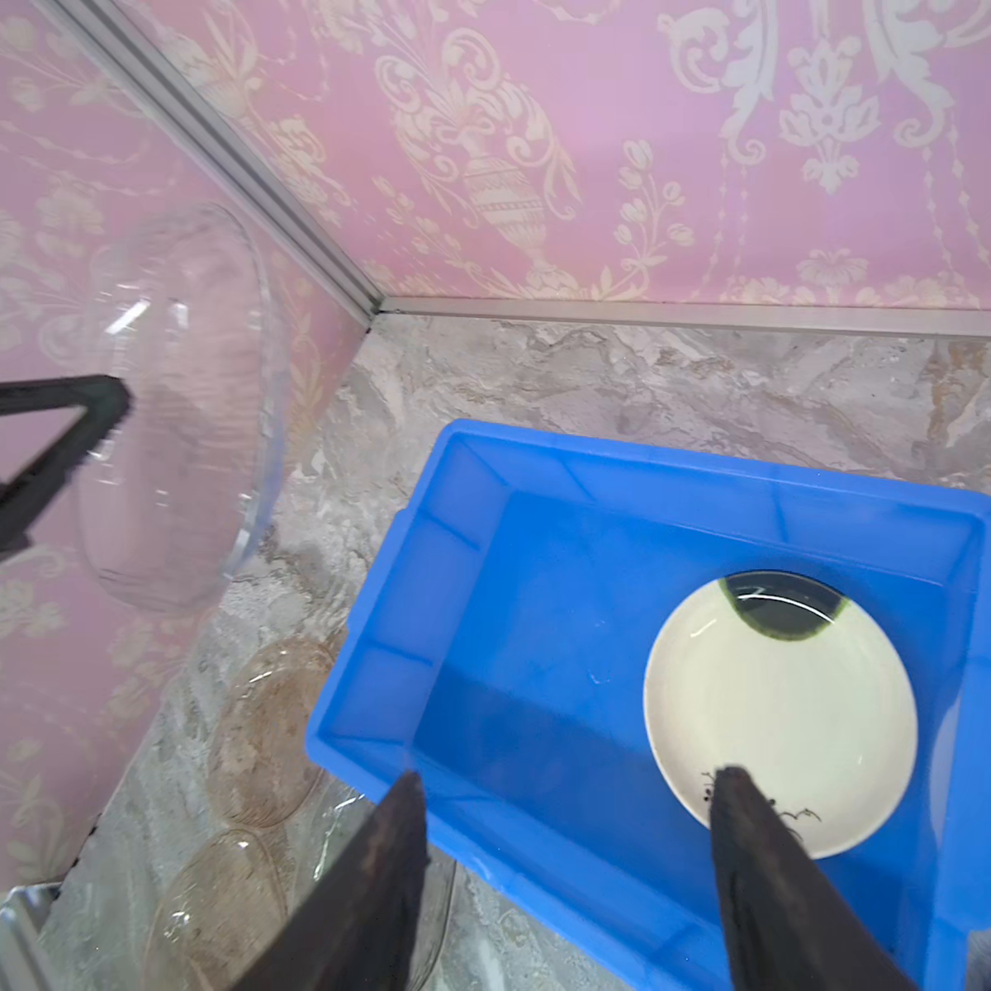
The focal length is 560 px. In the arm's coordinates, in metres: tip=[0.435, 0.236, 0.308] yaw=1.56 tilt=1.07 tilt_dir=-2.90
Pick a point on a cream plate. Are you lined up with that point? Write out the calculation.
Cream plate: at (779, 693)
Spot straight below the gripper: (769, 840)
Offset right in the image ≈ 0.020 m
Offset up in the image ≈ 0.073 m
Image right, in the arm's axes = (cos(yaw), sin(yaw)) = (cos(1.56), sin(1.56)) = (0.011, 1.000)
Image up, in the arm's axes = (-sin(yaw), cos(yaw)) = (-1.000, 0.011)
Move = offset right · image right + offset up · image up = 0.020 · (0.011, 1.000) + 0.073 · (-1.000, 0.011) = (-0.073, 0.021) m
New position = tip + move = (0.435, 0.236) + (-0.073, 0.021) = (0.362, 0.257) m
Length of the move = √((-0.073)² + 0.021²) = 0.076 m
Lined up (within 0.02 m)? 0.076 ≥ 0.02, so no
